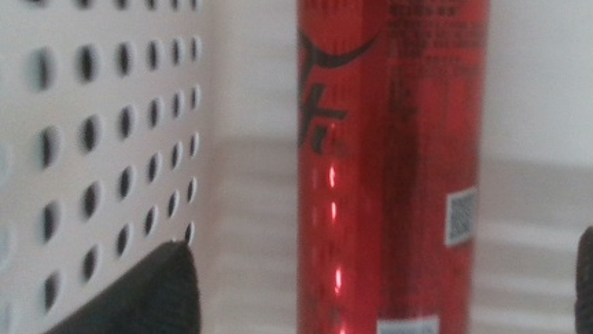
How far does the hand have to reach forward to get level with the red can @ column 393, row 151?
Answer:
Projected onto the approach axis, the distance from the fingertips to the red can @ column 393, row 151 comes to 5.5 cm.
